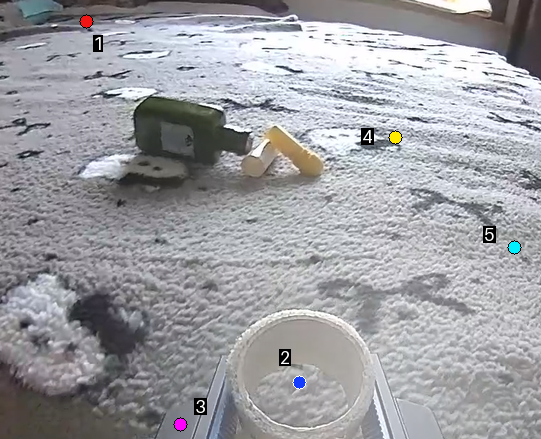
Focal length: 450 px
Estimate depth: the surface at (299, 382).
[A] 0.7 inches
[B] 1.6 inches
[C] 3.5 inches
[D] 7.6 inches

D

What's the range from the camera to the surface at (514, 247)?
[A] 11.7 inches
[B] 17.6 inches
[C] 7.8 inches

A

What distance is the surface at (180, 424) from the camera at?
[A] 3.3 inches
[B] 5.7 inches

A

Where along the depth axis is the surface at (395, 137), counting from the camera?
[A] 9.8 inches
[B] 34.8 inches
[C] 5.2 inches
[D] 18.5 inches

D

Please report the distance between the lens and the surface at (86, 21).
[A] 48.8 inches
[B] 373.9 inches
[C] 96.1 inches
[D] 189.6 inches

A

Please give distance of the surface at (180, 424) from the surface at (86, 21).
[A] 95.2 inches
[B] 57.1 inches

B

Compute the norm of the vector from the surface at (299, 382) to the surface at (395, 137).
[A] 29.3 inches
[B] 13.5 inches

B

